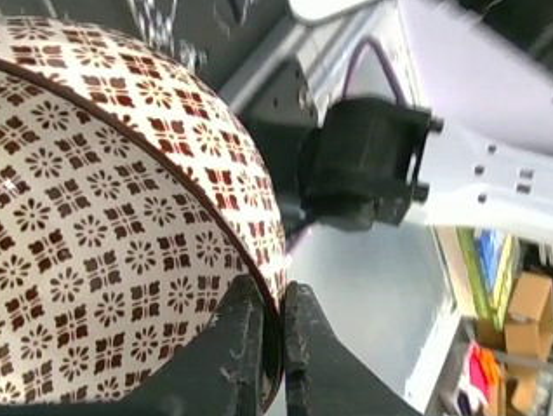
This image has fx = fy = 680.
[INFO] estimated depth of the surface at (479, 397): 141 inches.
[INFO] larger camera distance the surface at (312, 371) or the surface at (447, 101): The surface at (447, 101).
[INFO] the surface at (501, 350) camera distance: 150 inches.
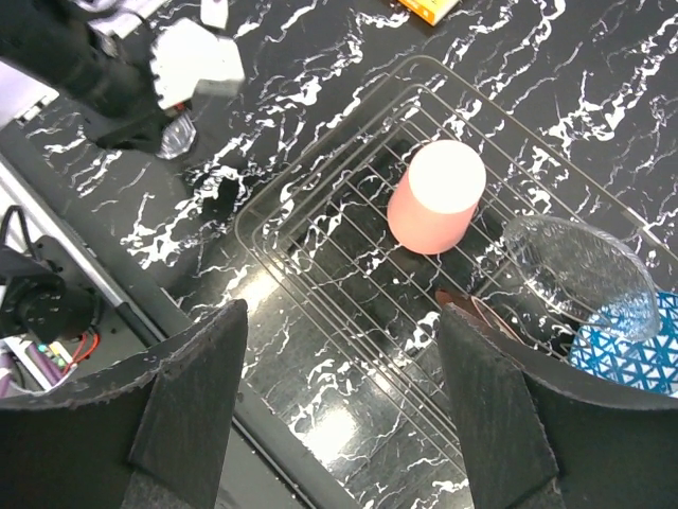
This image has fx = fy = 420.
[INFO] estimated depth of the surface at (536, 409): 3 inches.
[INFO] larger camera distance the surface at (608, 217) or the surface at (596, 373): The surface at (608, 217).
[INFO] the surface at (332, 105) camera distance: 20 inches.
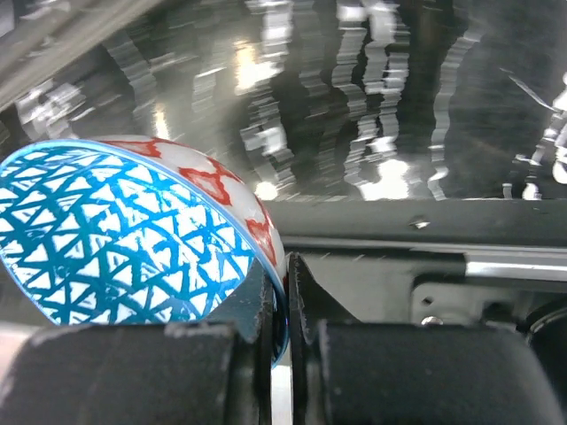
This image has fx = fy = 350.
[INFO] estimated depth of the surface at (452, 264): 9 inches.
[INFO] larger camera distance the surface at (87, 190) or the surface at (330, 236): The surface at (330, 236).
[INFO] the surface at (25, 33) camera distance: 9 inches.
